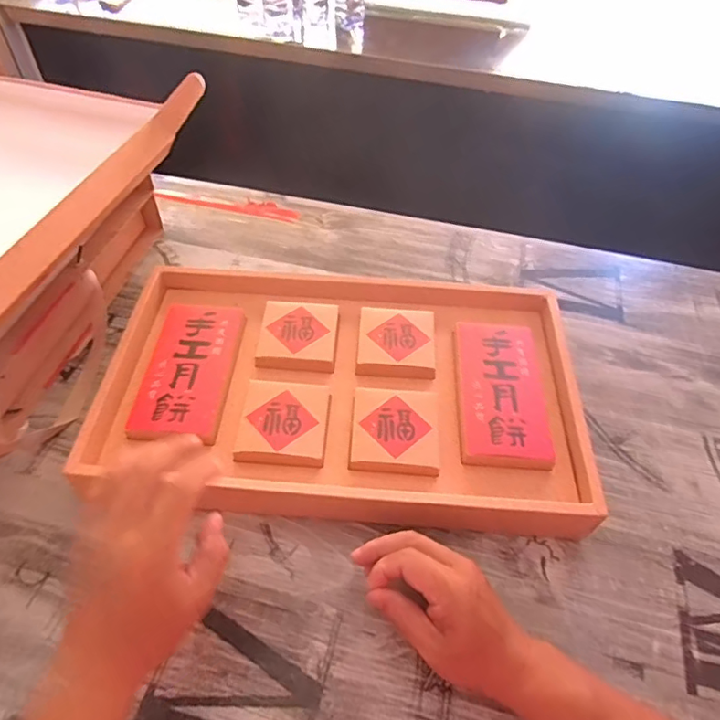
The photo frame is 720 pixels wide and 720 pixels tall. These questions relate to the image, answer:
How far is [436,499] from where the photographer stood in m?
0.470

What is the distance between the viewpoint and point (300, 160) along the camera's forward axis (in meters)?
1.638

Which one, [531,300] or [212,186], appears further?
[212,186]

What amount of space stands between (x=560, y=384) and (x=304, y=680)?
0.376m

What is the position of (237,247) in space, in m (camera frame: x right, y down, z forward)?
(-0.177, -0.162, 0.759)

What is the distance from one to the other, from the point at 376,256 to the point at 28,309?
43.5 cm

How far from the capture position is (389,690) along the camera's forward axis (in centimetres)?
42.7

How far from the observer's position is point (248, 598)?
0.465 metres

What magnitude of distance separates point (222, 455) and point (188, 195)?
503 millimetres

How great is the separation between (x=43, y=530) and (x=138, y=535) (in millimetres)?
239

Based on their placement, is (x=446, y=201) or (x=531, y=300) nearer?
(x=531, y=300)

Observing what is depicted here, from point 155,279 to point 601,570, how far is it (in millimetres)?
562

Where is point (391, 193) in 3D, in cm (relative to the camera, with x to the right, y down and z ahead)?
(9.4, -51.2, 163.5)

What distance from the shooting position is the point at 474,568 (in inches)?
16.15

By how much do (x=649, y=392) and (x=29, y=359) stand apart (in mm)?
707

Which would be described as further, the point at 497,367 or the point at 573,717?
the point at 497,367

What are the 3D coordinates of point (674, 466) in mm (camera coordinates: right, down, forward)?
(330, 112, 566)

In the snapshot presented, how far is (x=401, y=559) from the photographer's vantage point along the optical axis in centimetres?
41.0

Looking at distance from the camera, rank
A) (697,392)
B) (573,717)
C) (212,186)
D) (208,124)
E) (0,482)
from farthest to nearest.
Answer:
(208,124) → (212,186) → (697,392) → (0,482) → (573,717)

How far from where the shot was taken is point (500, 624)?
394mm

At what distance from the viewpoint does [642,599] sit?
1.576 feet

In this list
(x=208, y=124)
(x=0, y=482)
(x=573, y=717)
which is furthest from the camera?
(x=208, y=124)

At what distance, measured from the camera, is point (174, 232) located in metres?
0.782
